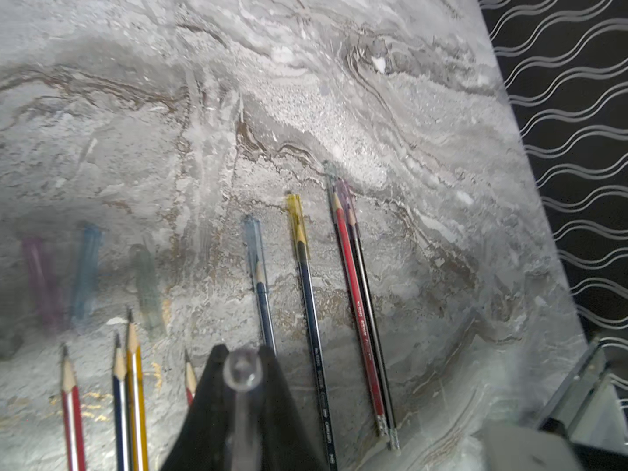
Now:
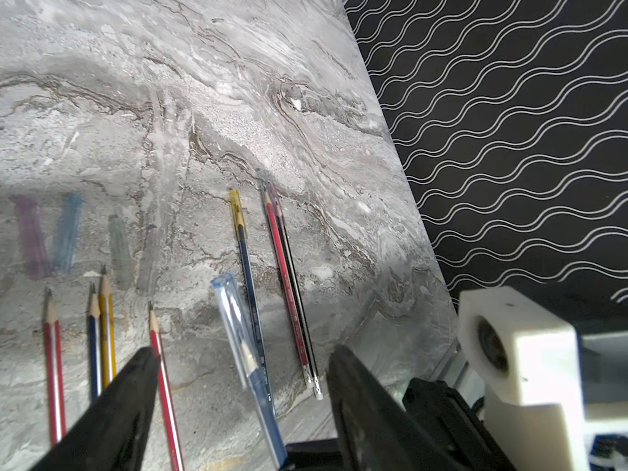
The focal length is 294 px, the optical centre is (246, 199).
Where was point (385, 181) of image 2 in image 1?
[495, 158]
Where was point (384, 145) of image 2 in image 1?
[497, 109]
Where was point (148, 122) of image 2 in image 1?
[184, 115]
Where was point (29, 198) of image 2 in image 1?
[37, 233]
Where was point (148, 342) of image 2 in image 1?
[184, 401]
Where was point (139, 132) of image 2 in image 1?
[173, 130]
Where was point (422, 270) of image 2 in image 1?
[539, 275]
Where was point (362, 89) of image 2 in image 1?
[470, 30]
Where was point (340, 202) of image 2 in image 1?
[433, 193]
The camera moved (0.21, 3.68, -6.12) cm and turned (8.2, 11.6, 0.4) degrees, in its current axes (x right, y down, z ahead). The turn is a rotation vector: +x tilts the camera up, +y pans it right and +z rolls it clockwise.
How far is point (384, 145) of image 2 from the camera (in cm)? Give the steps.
In image 1: (497, 109)
Lens distortion: small
Corrected for the turn = (497, 109) rotated by (-8.2, -11.6, -0.4) degrees = (402, 161)
Parallax in x = 402 − 384 = 18 px
Pixels from centre = 402 − 246 = 156 px
Depth = (focal length × move right − pixels from centre × move ahead) / parallax = (294 × 0.21 − 156 × (-6.12)) / 18 = (61.74 − (-954.72)) / 18 = 1016.46 / 18 = 56.5 cm
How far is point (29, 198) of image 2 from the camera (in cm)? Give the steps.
In image 1: (37, 233)
Lens distortion: small
Corrected for the turn = (37, 233) rotated by (-8.2, -11.6, -0.4) degrees = (-78, 290)
Parallax in x = -78 − 29 = -107 px
Pixels from centre = -78 − 246 = -324 px
Depth = (focal length × move right − pixels from centre × move ahead) / parallax = (294 × 0.21 − (-324) × (-6.12)) / (-107) = (61.74 − 1982.88) / (-107) = -1921.14 / (-107) = 18.0 cm
